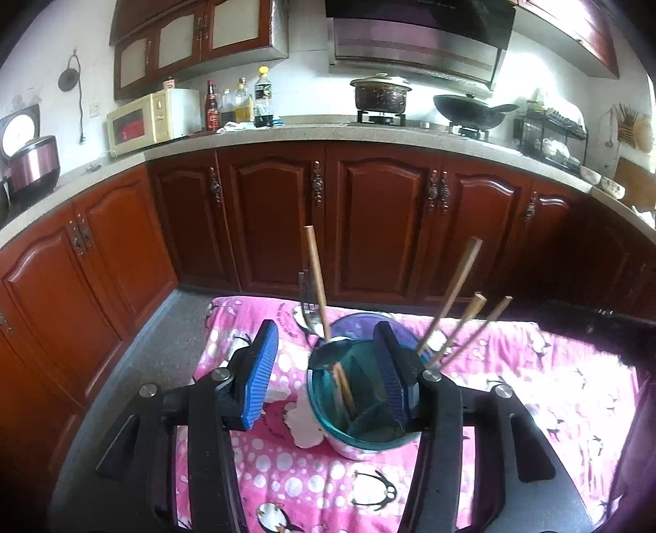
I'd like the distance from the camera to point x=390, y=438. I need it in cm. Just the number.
16.3

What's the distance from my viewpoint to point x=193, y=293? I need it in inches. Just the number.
50.1

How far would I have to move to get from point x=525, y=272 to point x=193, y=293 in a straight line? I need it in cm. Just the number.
170.4

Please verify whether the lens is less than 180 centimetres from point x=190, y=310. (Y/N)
Y

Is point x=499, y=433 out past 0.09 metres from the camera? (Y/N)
N

